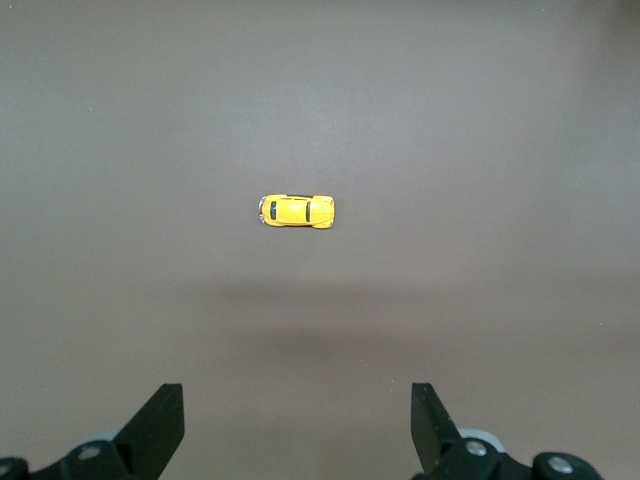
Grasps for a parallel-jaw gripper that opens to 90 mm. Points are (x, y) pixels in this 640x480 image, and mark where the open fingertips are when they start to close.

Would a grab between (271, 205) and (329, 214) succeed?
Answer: No

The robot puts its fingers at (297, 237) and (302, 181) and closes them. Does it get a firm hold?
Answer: Yes

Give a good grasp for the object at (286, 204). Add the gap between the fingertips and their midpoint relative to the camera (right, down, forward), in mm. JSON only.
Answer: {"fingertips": [[296, 188], [296, 231]], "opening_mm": 63, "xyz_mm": [-39, -50, 567]}

